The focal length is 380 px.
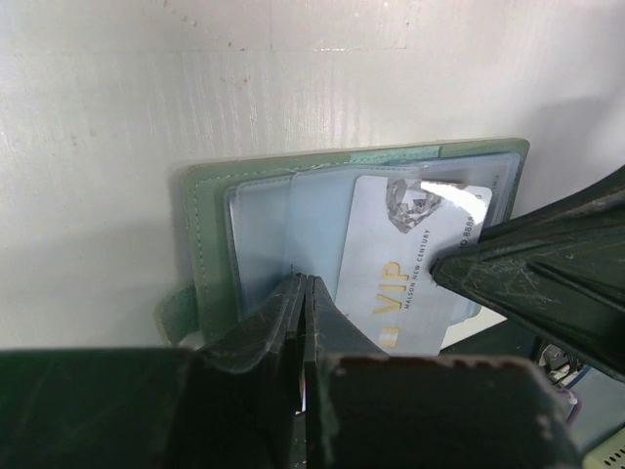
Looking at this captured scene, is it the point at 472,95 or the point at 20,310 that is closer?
the point at 20,310

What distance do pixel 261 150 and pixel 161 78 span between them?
3.5 cm

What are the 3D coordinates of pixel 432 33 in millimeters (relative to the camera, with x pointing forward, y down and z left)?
(133, -72, -40)

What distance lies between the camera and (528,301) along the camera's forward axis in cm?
15.1

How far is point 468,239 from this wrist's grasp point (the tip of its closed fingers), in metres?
0.069

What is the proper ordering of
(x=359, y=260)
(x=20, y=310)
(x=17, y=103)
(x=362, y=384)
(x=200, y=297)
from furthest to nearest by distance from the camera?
(x=359, y=260) > (x=200, y=297) > (x=20, y=310) > (x=17, y=103) > (x=362, y=384)

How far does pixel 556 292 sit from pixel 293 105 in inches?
4.77

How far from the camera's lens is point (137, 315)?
5.04 inches

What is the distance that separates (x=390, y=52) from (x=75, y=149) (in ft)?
0.330

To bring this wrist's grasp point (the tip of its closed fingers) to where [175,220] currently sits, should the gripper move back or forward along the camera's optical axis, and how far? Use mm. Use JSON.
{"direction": "back", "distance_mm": 30}

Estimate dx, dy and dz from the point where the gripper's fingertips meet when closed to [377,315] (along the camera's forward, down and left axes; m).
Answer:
(0.024, 0.019, -0.032)

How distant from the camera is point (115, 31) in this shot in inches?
3.61

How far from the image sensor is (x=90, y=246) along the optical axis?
11.1 cm

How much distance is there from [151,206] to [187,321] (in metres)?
0.046

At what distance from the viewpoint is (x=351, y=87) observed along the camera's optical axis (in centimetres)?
12.7

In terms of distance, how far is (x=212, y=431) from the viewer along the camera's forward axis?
40 mm

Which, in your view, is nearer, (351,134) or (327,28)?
(327,28)

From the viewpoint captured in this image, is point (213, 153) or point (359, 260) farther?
point (359, 260)

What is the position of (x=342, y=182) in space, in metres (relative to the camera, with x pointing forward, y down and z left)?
(0.138, -0.020, -0.009)

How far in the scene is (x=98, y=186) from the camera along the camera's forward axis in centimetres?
10.5

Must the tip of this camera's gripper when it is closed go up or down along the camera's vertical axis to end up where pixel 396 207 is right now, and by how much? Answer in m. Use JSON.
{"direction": "up", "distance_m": 0.028}

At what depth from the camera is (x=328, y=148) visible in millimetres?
134

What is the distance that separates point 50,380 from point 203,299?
10.4 cm

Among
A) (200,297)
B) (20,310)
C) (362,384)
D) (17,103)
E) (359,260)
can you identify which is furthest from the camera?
(359,260)

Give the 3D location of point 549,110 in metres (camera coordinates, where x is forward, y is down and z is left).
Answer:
(0.180, -0.061, -0.111)

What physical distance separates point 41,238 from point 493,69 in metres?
0.170

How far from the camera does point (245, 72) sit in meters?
0.110
